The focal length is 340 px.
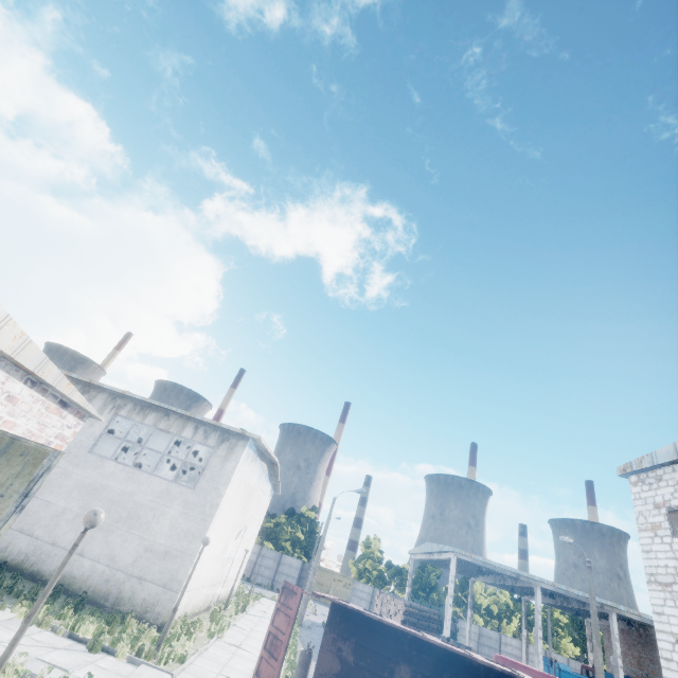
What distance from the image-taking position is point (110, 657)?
9.77 metres

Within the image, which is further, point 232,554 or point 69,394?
point 232,554

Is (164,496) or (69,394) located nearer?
(69,394)

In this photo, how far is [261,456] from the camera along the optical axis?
69.6 ft

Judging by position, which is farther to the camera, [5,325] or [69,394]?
[69,394]

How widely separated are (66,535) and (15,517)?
15.4 meters

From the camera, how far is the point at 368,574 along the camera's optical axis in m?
55.9

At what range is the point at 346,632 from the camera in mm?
10430

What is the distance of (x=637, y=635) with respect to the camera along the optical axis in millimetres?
32594

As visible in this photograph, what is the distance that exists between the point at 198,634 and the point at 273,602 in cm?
2034

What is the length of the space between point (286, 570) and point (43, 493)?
34.7 metres

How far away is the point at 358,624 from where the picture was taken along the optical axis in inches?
411

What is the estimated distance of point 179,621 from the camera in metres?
14.5

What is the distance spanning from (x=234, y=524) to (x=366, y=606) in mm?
39367

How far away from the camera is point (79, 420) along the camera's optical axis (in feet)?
24.7

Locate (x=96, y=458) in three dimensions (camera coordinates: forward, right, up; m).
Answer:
(16.23, -11.59, -5.71)

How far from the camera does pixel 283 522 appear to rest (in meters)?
49.0

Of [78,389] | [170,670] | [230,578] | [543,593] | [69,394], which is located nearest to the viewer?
[69,394]

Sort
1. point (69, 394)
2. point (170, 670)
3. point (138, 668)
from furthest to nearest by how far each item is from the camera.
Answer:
point (170, 670) > point (138, 668) > point (69, 394)

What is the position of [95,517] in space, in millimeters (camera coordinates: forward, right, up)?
(5684, -4076, -2993)

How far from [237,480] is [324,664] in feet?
29.7

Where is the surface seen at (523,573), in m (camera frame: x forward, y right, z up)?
(27.67, 15.09, -19.15)

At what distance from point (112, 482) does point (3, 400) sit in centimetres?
1241
